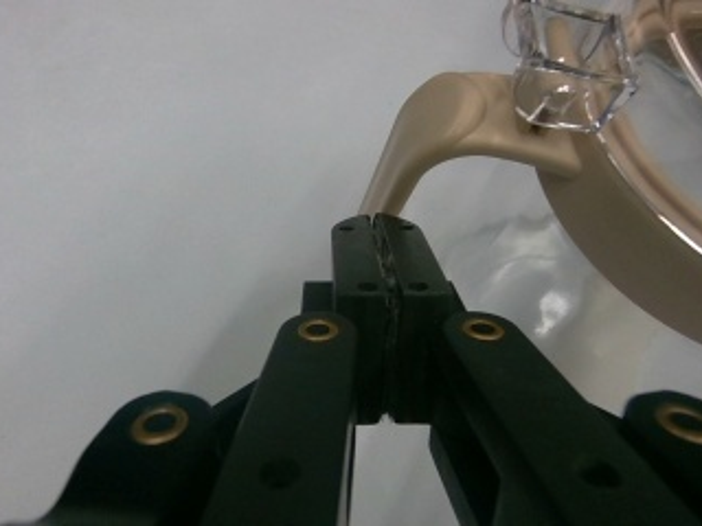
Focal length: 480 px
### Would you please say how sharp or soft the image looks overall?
Slightly soft and grainy

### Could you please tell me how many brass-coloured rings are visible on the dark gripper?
Four

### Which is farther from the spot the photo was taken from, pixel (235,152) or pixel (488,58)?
pixel (488,58)

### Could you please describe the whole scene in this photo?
A dark gripper with brass-coloured ring fittings reaches up from the bottom of the view, with its jaws together. Beyond its tips is a glossy tan handle attached to a rounded tan rim with clear parts, partly cut off at the right. The background is a plain, pale surface.

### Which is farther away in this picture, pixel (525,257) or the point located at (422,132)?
pixel (525,257)

